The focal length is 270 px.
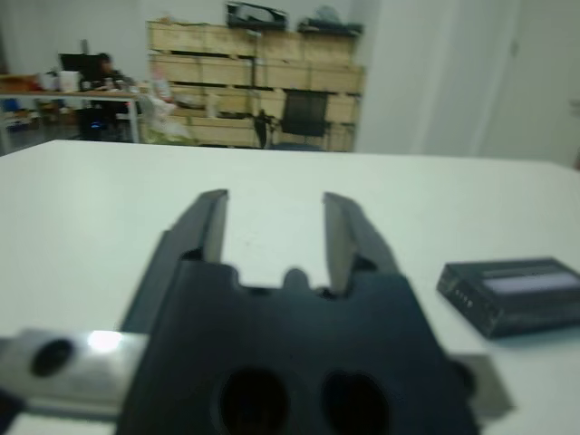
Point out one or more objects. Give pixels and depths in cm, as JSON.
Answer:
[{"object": "box", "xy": [512, 294], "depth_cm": 19.0}]

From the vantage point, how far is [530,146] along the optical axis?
1.68m

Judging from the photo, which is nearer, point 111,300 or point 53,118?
point 111,300

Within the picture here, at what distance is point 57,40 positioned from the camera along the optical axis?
10.028 feet

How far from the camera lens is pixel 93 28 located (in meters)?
3.01

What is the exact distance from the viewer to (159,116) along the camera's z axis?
7.030ft

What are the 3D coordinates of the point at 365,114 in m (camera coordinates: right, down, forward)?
(0.749, -0.853, 2.189)

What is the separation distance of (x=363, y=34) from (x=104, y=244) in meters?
2.64

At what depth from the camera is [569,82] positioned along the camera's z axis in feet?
4.76

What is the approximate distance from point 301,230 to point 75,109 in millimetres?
4143

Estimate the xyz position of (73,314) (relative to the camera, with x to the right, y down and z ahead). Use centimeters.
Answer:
(-13.3, 6.3, 17.6)

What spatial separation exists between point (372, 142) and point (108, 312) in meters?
2.37

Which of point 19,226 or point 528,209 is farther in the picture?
point 528,209

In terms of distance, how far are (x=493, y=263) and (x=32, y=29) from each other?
4695mm

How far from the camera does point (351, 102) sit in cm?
233.1

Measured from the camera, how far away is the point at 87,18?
2.97m

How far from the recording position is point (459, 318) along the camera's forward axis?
194 millimetres

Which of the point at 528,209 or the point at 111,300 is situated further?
the point at 528,209
